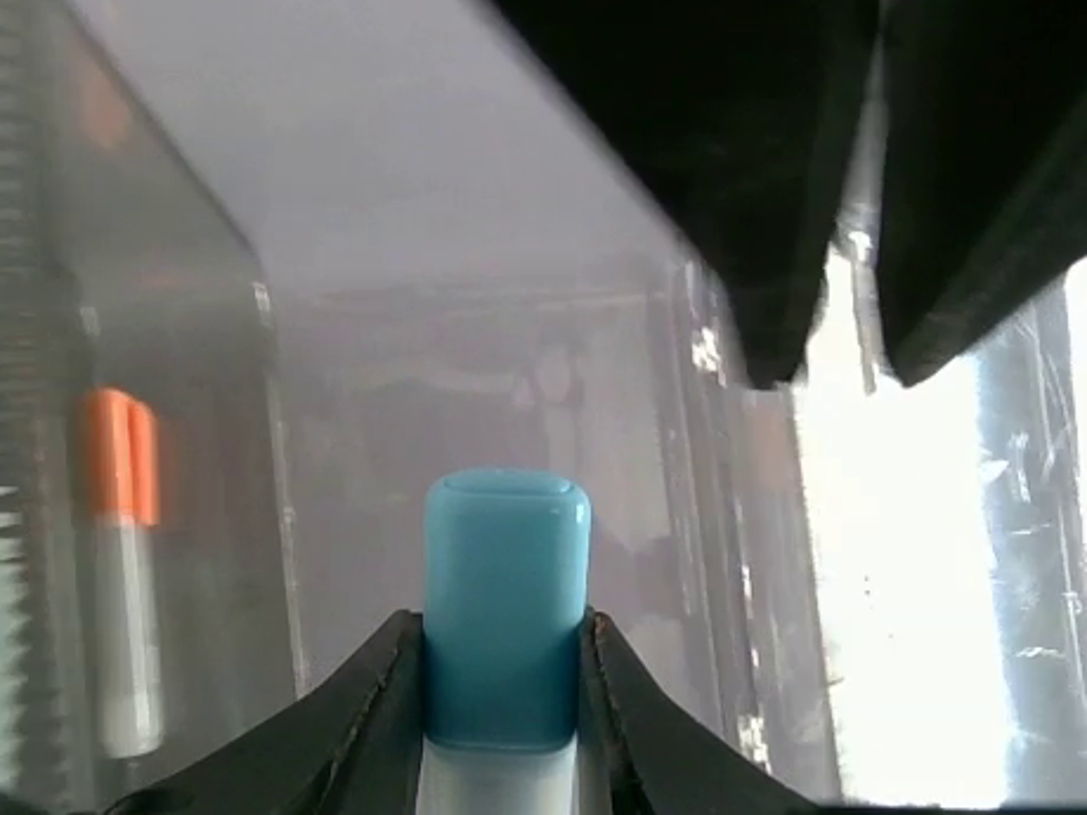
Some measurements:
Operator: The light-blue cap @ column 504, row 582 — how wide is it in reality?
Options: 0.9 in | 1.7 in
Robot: 0.9 in
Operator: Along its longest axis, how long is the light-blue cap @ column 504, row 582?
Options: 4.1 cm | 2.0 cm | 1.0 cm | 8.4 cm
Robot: 4.1 cm
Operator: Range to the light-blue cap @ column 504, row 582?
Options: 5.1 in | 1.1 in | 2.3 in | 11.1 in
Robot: 5.1 in
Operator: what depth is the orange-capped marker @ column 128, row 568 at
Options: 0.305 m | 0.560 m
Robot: 0.305 m
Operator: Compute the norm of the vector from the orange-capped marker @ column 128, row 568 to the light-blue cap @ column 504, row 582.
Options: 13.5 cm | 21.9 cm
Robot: 21.9 cm
